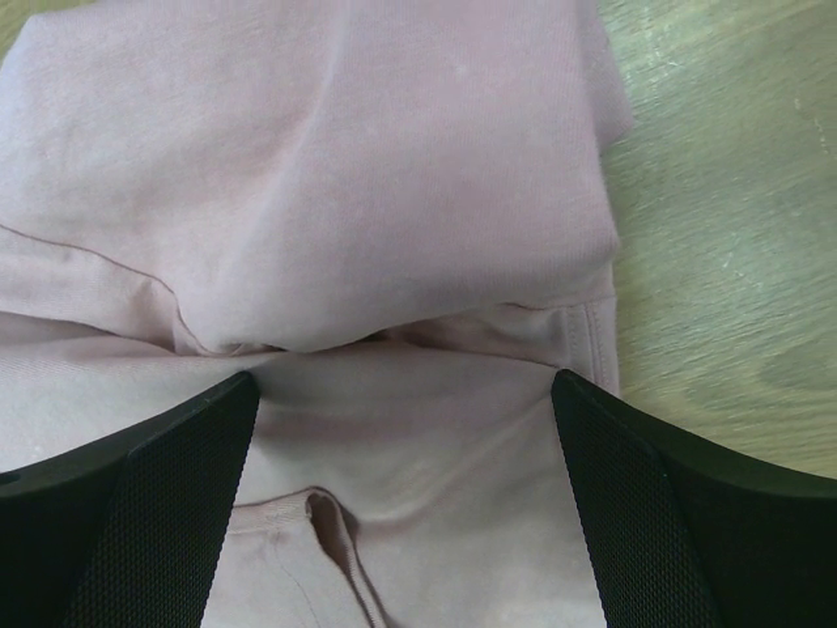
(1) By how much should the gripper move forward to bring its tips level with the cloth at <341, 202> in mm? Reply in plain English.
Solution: The approach depth from the fingertips to the cloth at <341, 202> is about 19 millimeters.
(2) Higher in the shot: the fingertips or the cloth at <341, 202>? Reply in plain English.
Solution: The cloth at <341, 202> is higher in the shot.
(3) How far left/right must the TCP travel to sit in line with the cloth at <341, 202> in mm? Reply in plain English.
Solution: The TCP must translate sideways to align with the cloth at <341, 202>, by 13 millimeters left.
